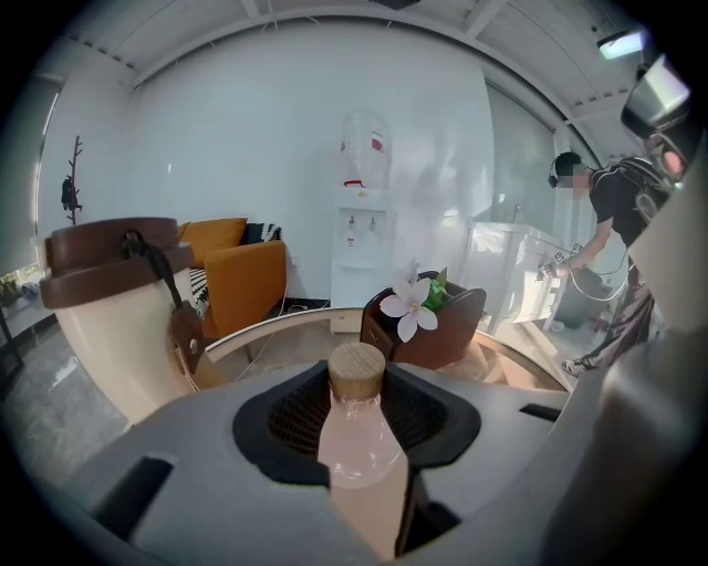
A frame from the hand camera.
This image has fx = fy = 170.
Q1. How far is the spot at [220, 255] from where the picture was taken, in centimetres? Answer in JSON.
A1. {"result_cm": 52.3}

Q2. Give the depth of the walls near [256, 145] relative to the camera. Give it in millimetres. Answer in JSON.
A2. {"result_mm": 892}

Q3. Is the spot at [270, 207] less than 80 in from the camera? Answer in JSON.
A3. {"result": true}

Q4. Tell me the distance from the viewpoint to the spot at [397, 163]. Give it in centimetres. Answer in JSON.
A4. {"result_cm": 99.8}

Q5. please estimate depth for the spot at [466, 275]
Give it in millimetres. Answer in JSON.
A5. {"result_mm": 1195}

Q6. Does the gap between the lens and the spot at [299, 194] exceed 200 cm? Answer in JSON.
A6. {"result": false}

